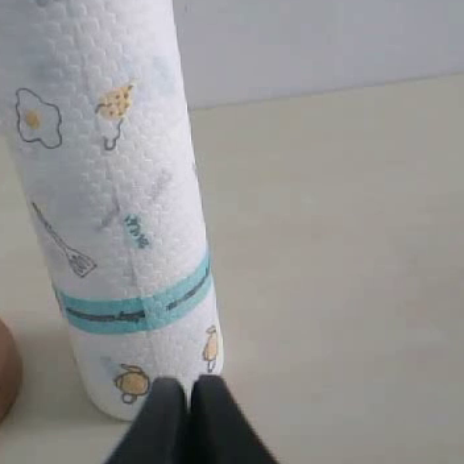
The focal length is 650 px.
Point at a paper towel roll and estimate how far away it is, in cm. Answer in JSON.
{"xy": [77, 40], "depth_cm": 23.6}
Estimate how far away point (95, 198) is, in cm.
27.1
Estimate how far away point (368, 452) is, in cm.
31.1
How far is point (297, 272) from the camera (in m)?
0.434
